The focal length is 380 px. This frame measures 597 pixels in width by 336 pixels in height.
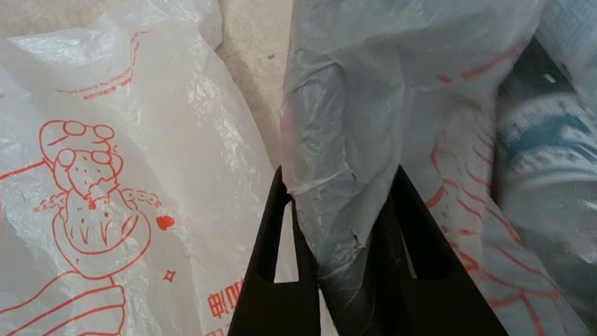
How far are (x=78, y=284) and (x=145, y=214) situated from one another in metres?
0.090

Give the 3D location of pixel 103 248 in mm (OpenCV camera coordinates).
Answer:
(-165, 68, 327)

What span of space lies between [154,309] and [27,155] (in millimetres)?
188

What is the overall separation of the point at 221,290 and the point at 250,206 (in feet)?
0.250

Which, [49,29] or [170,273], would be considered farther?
[49,29]

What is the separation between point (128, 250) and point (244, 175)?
0.376ft

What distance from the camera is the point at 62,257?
13.79 inches

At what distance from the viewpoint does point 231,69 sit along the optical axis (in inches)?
14.58

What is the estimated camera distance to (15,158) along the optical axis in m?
0.355

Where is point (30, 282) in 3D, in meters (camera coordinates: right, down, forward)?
(-0.230, 0.098, 0.330)

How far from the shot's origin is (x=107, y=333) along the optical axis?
0.318 meters

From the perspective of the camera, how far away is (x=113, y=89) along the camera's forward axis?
401mm

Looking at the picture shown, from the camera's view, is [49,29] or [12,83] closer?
[12,83]

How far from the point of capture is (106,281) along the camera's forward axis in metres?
0.317

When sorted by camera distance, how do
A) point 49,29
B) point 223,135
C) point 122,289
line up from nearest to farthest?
point 122,289, point 223,135, point 49,29

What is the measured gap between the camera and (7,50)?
37.7 cm

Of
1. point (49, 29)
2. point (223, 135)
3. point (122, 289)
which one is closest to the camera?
point (122, 289)

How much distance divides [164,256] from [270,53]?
0.691 feet

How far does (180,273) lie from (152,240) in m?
0.037

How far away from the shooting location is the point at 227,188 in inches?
14.17

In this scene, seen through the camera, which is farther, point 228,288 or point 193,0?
point 193,0

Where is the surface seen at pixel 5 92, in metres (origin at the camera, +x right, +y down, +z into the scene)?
(-0.271, -0.070, 0.363)

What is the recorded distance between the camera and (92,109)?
386 mm
